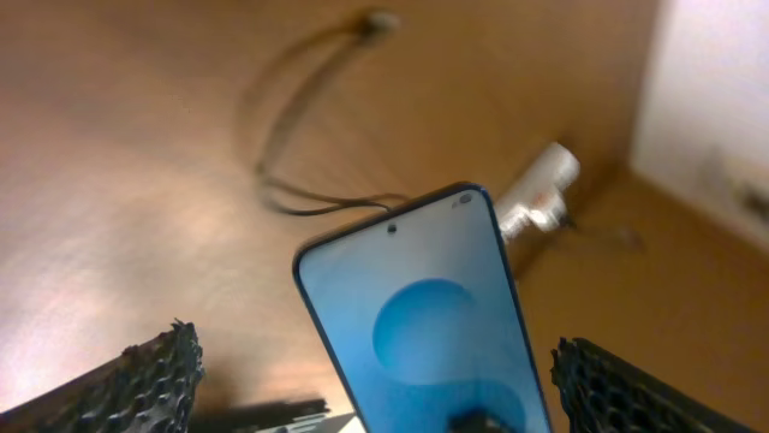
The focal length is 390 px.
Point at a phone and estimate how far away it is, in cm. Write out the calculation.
Pixel: (404, 280)
Edges: (330, 355), (518, 303)
Size in pixels = sqrt((518 - 330)**2 + (355 - 303)**2) = 195 px
Actual size ~ 7.7 cm
Distance = focal length * actual size / size in pixels = 390 * 7.7 / 195 = 15.4 cm
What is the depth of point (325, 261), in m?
0.136
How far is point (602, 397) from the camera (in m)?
0.082
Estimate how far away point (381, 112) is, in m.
0.301
